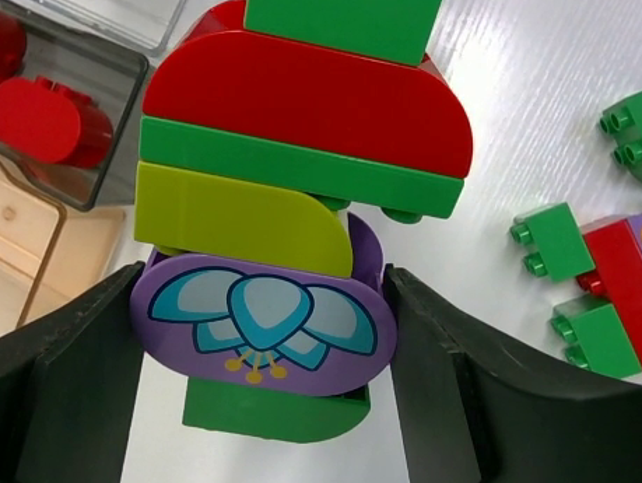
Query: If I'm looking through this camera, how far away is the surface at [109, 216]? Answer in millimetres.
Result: 321 millimetres.
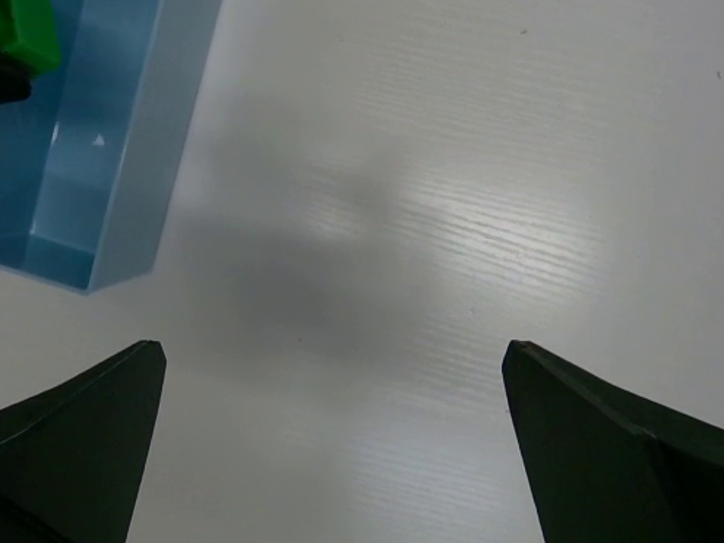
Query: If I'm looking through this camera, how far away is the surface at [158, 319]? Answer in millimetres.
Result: 311 millimetres.
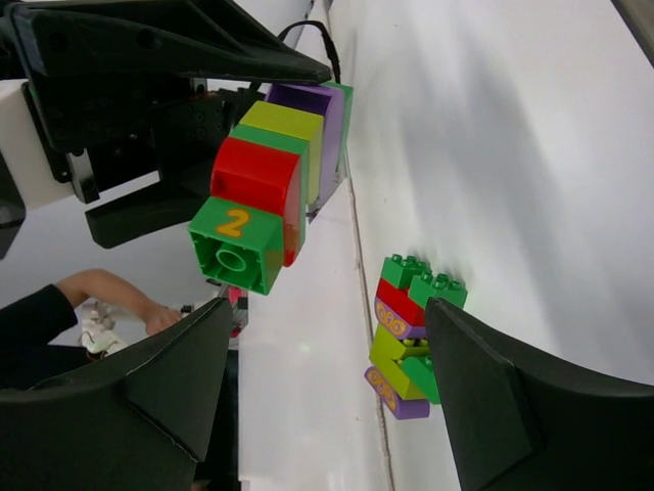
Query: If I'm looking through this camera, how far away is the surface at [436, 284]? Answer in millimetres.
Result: 306 millimetres.
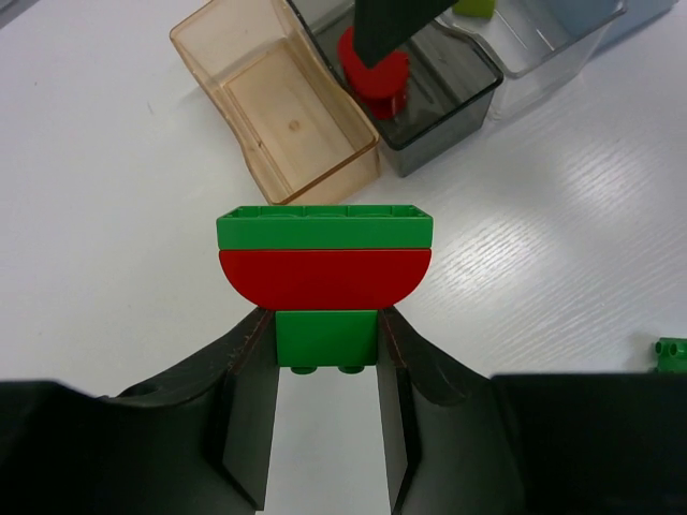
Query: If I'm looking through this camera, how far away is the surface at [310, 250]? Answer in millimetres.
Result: 124 millimetres.
